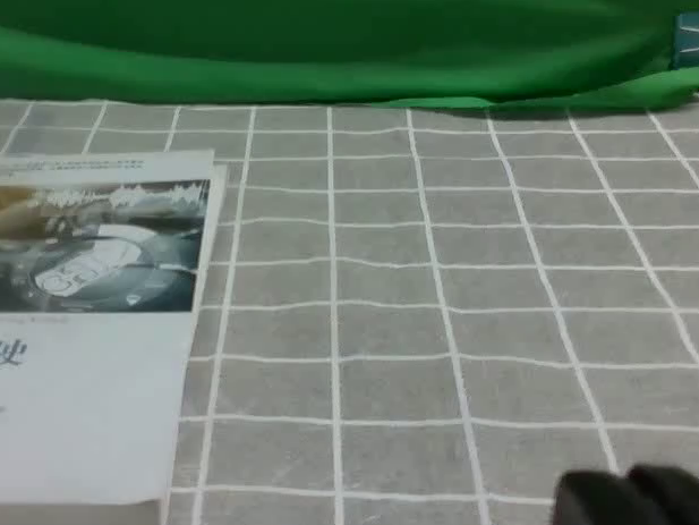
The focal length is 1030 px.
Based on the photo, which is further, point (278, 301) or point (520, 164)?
point (520, 164)

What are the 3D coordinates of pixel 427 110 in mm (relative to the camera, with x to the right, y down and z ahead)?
(48, -94, 646)

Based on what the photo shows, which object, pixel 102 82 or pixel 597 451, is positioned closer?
pixel 597 451

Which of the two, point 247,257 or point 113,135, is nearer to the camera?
point 247,257

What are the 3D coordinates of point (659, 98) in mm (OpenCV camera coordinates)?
(187, -100, 651)

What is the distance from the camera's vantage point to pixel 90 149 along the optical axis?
1.934 feet

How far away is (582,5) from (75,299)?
386 millimetres

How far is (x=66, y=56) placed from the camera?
2.087ft

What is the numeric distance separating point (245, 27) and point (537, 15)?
0.18 metres

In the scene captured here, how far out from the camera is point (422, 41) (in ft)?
2.11

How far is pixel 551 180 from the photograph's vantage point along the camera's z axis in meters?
0.57

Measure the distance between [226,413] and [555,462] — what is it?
12.1 centimetres

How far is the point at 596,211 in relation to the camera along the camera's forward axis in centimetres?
53.6

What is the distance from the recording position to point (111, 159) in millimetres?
505

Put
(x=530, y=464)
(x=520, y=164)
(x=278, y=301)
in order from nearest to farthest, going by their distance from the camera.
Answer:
(x=530, y=464)
(x=278, y=301)
(x=520, y=164)

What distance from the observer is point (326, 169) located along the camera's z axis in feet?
1.88

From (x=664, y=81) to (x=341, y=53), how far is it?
0.20m

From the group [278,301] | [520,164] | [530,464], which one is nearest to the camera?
[530,464]

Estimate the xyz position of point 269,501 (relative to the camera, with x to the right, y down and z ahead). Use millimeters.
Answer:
(-27, 82, 348)

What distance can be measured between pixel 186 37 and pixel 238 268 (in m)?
0.22

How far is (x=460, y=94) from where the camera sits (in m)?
0.65

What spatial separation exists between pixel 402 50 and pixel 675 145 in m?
0.17

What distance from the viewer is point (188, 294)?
396 millimetres
